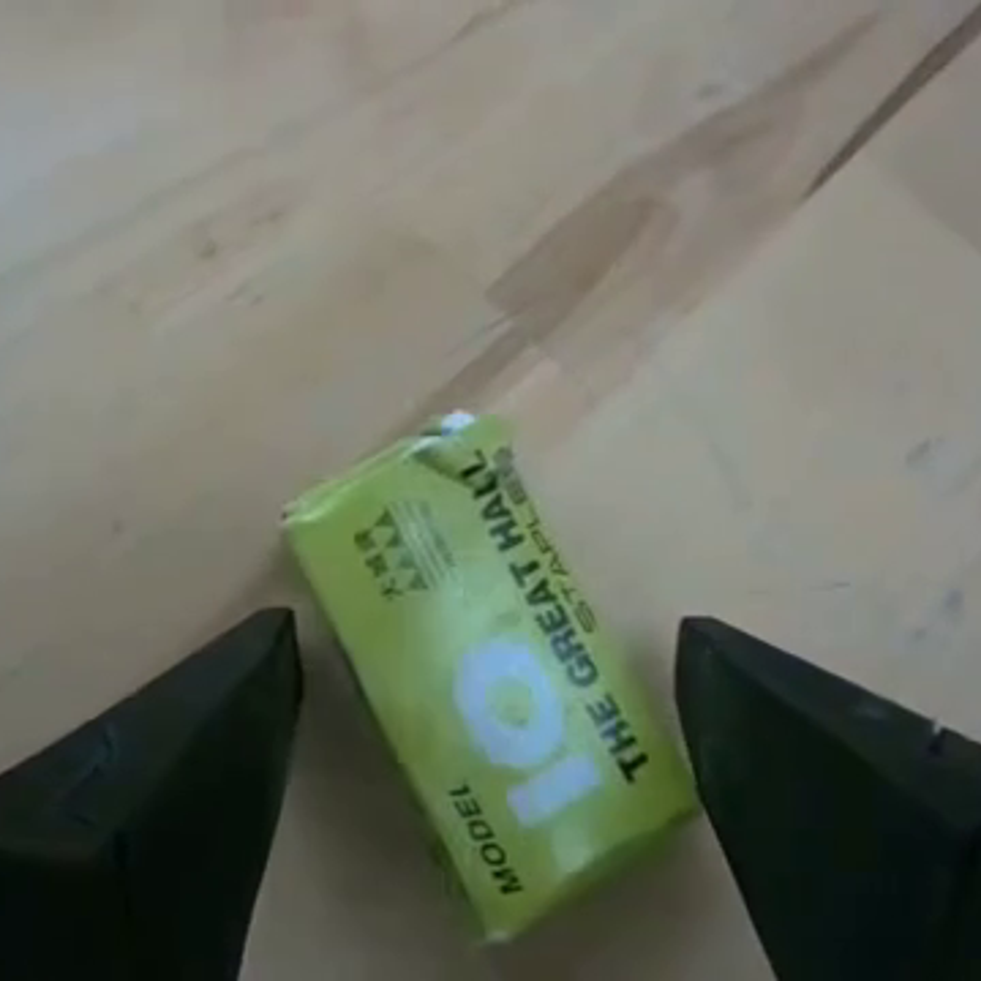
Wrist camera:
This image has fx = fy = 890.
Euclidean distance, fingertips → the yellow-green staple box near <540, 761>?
0.6 inches.
